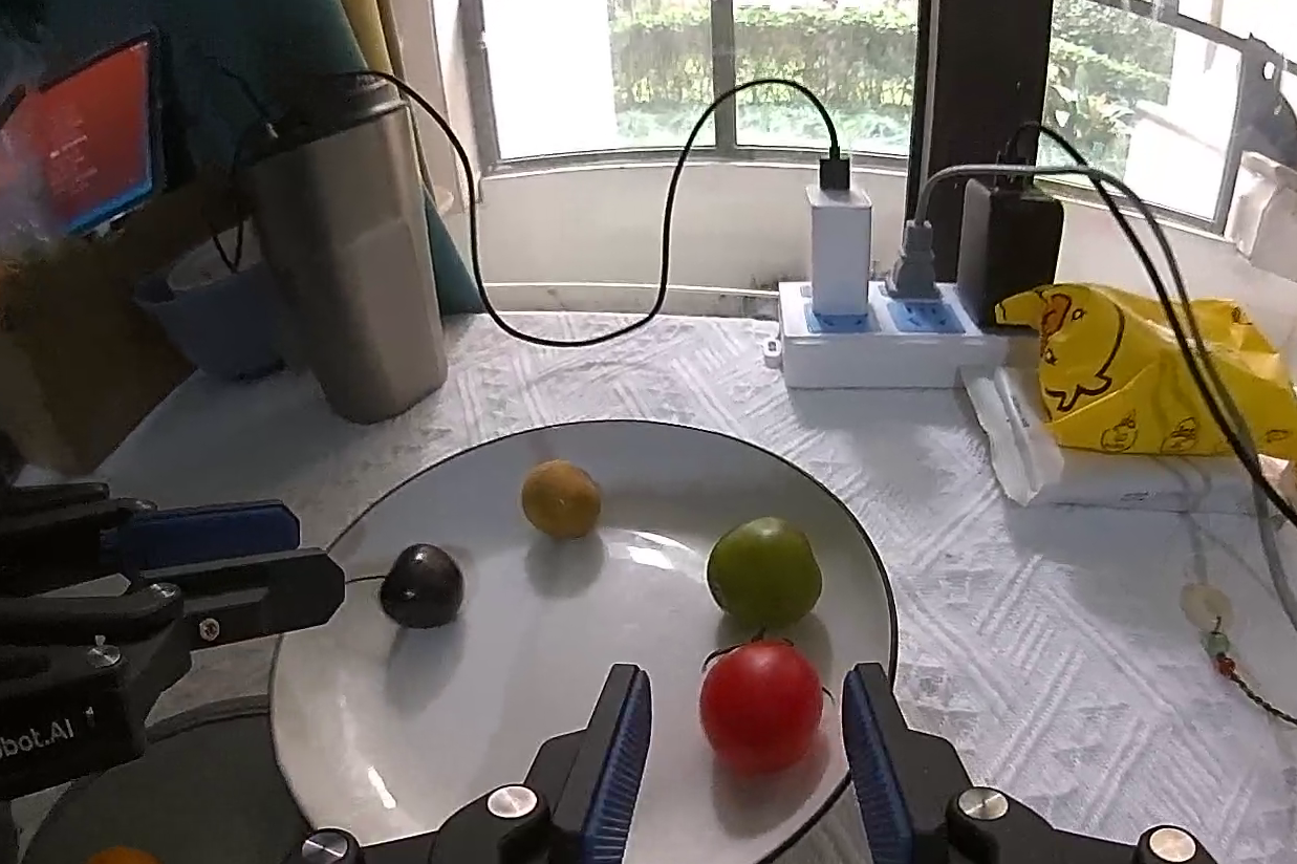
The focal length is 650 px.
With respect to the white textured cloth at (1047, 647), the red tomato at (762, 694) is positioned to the left in the frame.
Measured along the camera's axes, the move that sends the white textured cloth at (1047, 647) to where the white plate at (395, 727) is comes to 198 mm left, 20 mm down and 23 mm back.
